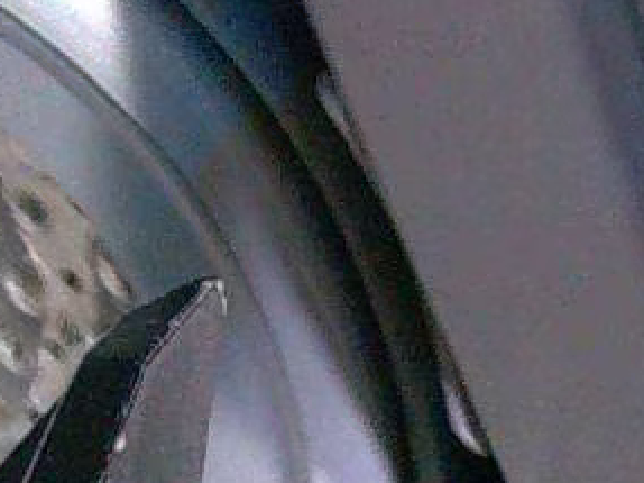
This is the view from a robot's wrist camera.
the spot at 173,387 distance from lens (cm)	9.6
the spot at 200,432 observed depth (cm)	10.7
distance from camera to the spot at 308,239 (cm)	24.5
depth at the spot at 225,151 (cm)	24.0
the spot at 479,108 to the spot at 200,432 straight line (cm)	8.0
